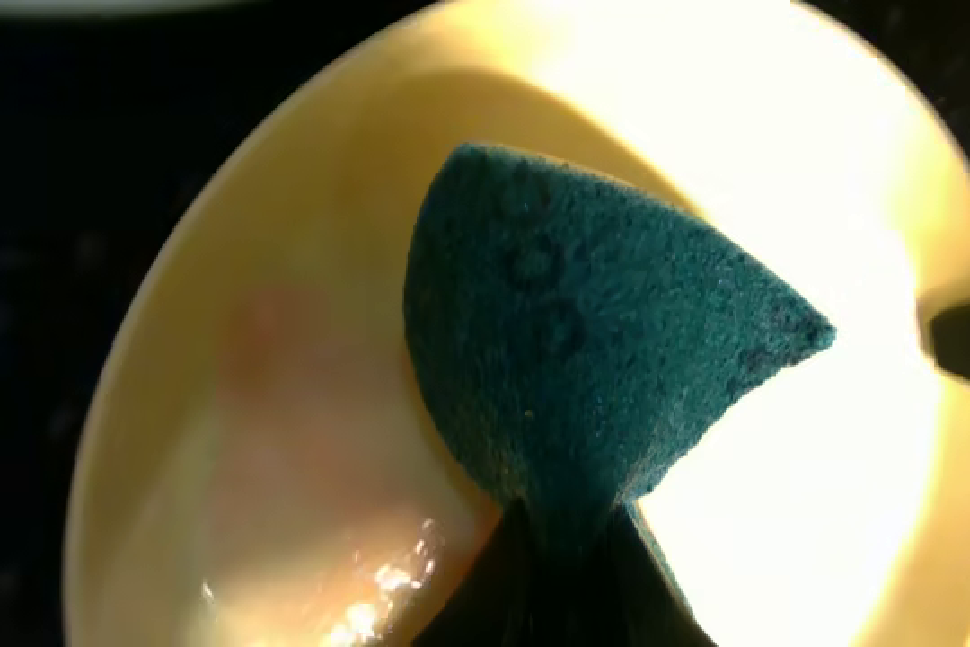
Q: I'm wondering whether the green sponge is less wide than 11 centimetres. Write 1 for yes and 0 for no.
A: 1
Q: In this picture, how far from the camera is the green sponge, in cm?
A: 8.4 centimetres
Q: Estimate the distance from the camera to the yellow plate. I need it in cm.
A: 14.9 centimetres
